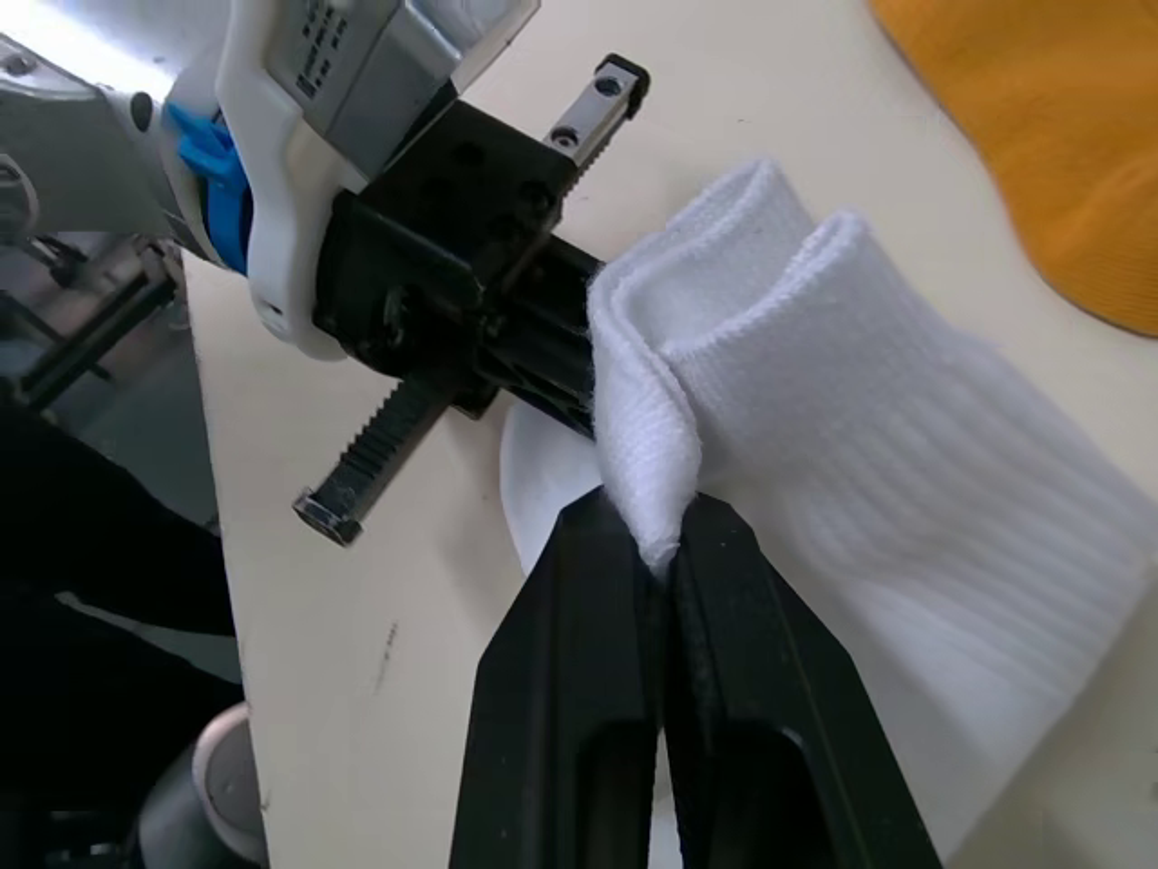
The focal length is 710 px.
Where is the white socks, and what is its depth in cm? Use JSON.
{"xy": [867, 491], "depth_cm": 9.2}
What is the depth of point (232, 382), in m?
0.244
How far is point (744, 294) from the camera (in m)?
0.097
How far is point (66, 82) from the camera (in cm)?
12.9
